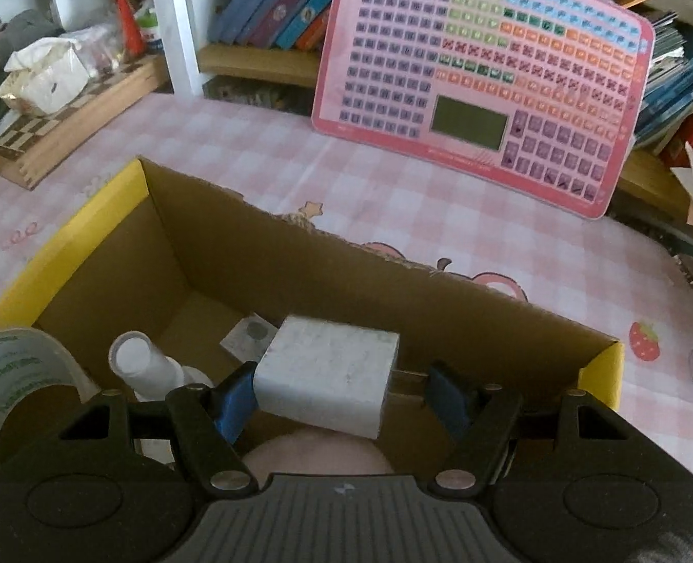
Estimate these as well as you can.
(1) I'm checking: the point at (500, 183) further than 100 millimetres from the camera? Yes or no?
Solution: yes
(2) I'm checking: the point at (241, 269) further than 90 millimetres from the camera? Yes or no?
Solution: yes
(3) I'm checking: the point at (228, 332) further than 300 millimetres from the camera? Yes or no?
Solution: no
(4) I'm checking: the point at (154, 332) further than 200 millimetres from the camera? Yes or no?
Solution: yes
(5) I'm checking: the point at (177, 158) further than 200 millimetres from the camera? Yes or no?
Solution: yes
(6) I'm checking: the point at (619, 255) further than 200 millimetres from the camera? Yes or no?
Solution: yes
